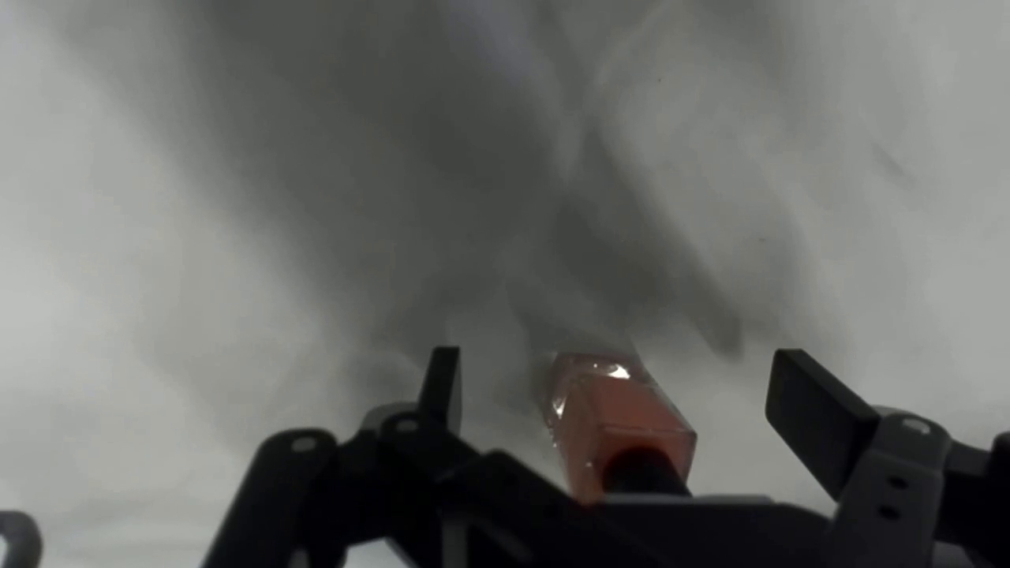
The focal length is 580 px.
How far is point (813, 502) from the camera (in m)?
0.204
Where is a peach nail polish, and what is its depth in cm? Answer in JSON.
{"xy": [619, 427], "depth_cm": 14.2}
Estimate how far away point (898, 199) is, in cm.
17.3
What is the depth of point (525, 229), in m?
0.164
